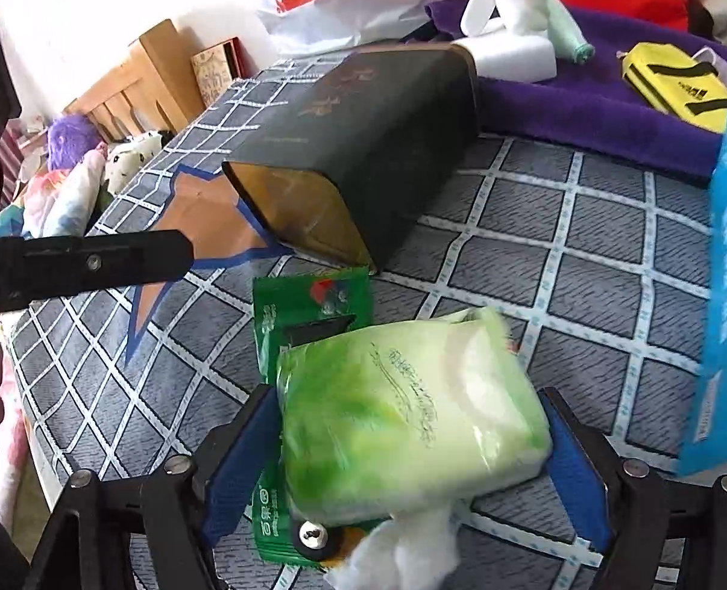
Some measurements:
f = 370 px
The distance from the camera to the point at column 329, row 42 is 35.8 cm.
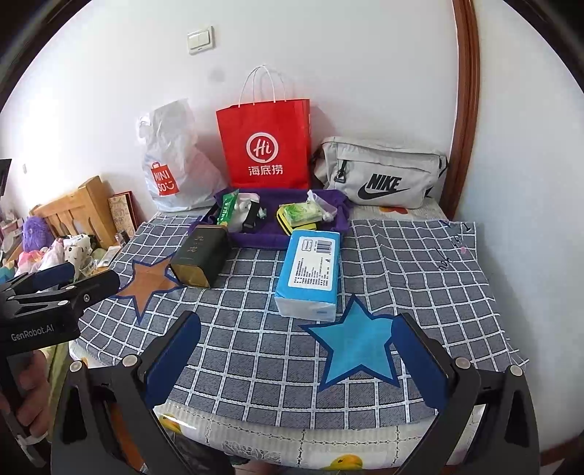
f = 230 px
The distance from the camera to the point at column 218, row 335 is 32.4 cm.
